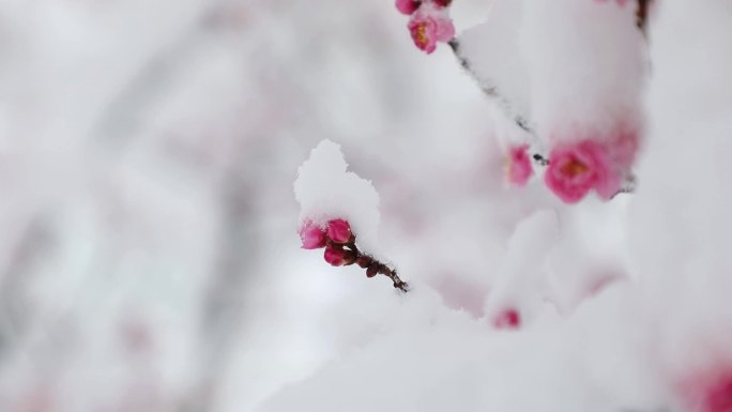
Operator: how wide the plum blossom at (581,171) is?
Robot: approx. 2.0 cm
